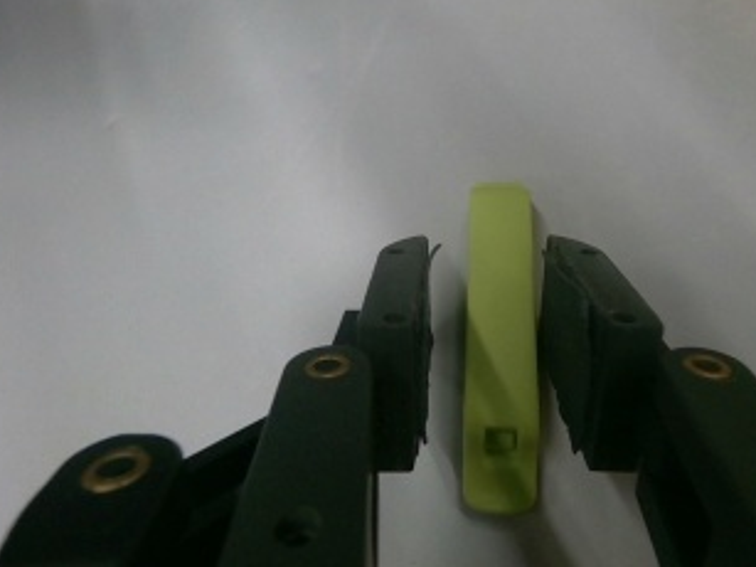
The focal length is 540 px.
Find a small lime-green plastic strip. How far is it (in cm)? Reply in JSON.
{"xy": [501, 343], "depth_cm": 8.6}
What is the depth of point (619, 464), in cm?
7.5
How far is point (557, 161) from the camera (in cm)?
13.0
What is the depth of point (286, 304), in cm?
11.6
